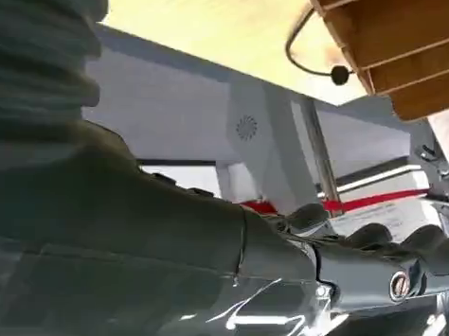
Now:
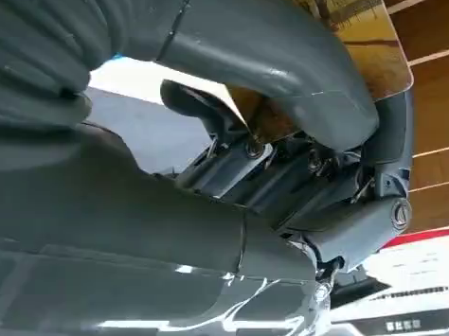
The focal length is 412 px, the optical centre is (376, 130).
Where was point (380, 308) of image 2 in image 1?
hidden
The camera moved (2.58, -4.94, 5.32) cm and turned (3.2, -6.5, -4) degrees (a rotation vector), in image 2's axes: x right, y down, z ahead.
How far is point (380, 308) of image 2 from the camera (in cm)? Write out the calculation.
In image 1: hidden, so can't triangulate
Estimated depth: about 574.6 cm
